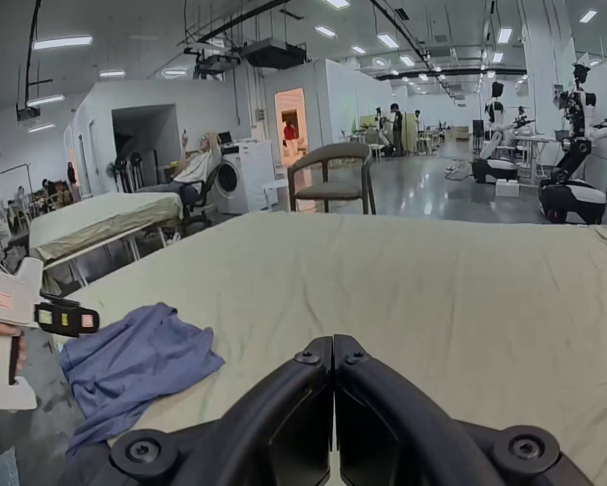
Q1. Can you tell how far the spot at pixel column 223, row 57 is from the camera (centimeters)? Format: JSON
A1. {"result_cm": 649.8}

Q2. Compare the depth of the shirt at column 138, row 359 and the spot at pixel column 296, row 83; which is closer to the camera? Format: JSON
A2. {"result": "shirt at column 138, row 359"}

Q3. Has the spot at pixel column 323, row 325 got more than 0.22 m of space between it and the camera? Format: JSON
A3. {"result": true}

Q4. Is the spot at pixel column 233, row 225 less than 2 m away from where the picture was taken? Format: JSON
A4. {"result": true}

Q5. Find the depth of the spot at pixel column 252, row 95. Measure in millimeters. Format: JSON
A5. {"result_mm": 7410}

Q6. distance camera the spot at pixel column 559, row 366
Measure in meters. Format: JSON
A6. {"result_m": 0.282}

